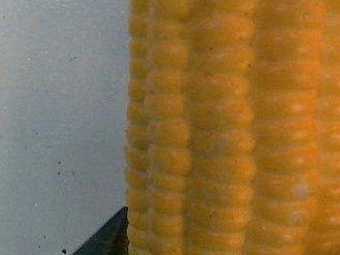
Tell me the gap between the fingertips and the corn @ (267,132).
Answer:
About 50 millimeters.
